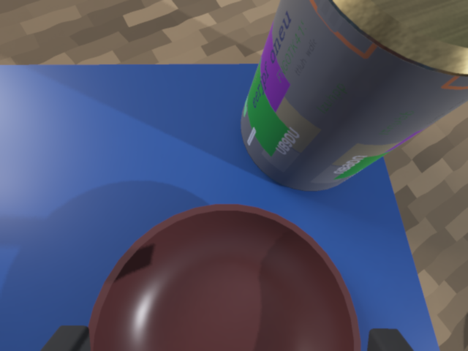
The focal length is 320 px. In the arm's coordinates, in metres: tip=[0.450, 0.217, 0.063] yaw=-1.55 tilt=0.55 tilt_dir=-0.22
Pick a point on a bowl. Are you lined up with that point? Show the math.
Bowl: pixel (224, 288)
Where the gripper would land: (213, 322)
Error right in the image ≈ 0.005 m
Error up in the image ≈ 0.014 m
Image right, in the arm's axes = (cos(yaw), sin(yaw)) = (cos(-1.55), sin(-1.55)) = (0.021, -1.000)
Image up, in the arm's axes = (-sin(yaw), cos(yaw)) = (1.000, 0.021)
Move = error right × image right + error up × image up = 0.005 × (0.021, -1.000) + 0.014 × (1.000, 0.021) = (0.014, -0.005) m
Target = tip + move = (0.450, 0.217) + (0.014, -0.005) = (0.464, 0.212) m
Distance to move = √(0.014² + (-0.005)²) = 0.015 m
Lined up (within 0.02 m)? 0.015 < 0.02, so yes
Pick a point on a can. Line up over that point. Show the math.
Can: pixel (352, 84)
Where the gripper would land: (213, 322)
Error right in the image ≈ 0.029 m
Error up in the image ≈ 0.069 m
Image right, in the arm's axes = (cos(yaw), sin(yaw)) = (cos(-1.55), sin(-1.55)) = (0.021, -1.000)
Image up, in the arm's axes = (-sin(yaw), cos(yaw)) = (1.000, 0.021)
Move = error right × image right + error up × image up = 0.029 × (0.021, -1.000) + 0.069 × (1.000, 0.021) = (0.070, -0.028) m
Target = tip + move = (0.450, 0.217) + (0.070, -0.028) = (0.520, 0.189) m
Distance to move = √(0.070² + (-0.028)²) = 0.075 m
Lined up before moving (within 0.02 m)? 0.075 ≥ 0.02, so no
